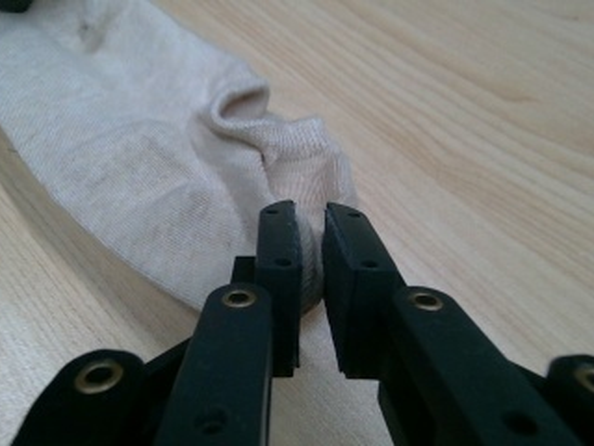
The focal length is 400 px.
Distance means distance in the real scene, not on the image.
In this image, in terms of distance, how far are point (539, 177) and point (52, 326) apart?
19.2 cm

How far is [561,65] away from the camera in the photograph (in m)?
0.22

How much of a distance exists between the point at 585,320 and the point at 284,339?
4.71 inches

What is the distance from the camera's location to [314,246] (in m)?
0.11

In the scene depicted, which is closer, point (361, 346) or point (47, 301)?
point (361, 346)

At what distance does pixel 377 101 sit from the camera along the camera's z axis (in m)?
0.19

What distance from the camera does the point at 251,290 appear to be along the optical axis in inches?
2.88

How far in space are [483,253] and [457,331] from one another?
0.10m

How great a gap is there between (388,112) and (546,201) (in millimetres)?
74

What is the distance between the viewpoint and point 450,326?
0.07m

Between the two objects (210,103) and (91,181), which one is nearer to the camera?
(91,181)

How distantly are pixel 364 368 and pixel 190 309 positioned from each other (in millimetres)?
55

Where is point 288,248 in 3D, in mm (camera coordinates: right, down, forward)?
(-2, 5, 83)

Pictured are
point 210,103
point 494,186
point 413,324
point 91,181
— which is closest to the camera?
point 413,324

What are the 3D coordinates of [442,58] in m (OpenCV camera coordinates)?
(0.075, -0.085, 0.212)

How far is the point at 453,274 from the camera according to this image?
5.69 inches

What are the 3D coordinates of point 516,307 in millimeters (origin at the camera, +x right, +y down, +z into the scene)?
(75, 29, 141)

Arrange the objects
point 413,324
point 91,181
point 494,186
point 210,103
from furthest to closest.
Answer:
point 494,186, point 210,103, point 91,181, point 413,324

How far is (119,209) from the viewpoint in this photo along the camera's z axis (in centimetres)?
11.1

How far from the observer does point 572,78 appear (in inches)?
8.57

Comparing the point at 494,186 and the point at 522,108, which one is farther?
the point at 522,108

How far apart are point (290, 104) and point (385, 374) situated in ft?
0.43

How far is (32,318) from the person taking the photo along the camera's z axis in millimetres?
116
